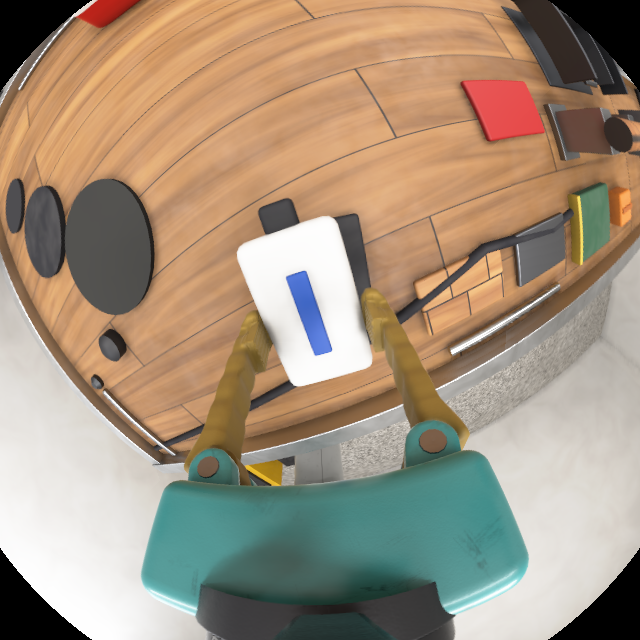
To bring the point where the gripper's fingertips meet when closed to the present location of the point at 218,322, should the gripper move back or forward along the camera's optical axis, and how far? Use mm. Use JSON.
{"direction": "forward", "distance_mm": 90}

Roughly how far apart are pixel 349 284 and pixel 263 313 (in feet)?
0.201

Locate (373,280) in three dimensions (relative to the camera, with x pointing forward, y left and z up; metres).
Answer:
(0.250, -0.058, 0.043)

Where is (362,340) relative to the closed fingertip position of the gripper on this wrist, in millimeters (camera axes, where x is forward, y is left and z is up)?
(-6, -35, -15)

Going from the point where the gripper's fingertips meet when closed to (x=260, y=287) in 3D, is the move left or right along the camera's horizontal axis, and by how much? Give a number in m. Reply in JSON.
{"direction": "left", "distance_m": 0.035}

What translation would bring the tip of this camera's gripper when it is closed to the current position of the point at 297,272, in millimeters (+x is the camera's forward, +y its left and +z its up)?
(-31, 10, 30)

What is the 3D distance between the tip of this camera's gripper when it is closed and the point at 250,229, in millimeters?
119

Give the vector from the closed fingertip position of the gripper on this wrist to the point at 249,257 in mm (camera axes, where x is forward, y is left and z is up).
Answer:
(-35, 41, 39)

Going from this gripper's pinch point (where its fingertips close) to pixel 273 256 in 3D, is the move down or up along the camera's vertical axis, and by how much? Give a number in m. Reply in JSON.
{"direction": "up", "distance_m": 0.040}

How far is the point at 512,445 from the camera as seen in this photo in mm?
1455

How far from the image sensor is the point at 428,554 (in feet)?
0.090

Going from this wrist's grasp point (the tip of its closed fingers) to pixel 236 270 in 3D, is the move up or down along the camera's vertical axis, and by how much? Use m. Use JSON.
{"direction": "up", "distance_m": 0.053}

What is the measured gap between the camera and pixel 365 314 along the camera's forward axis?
0.546 feet

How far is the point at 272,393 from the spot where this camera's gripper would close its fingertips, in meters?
0.179

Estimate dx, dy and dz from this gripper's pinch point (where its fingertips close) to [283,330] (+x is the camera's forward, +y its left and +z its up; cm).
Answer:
(-1.3, 2.1, -0.7)

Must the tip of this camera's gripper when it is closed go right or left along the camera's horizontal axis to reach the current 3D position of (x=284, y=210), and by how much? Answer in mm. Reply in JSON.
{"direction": "left", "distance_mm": 18}

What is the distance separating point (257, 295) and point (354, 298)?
0.065m

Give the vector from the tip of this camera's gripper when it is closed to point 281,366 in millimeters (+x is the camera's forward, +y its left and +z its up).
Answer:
(124, 46, -60)

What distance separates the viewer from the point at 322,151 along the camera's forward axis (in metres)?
0.185

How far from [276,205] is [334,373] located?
0.128 m
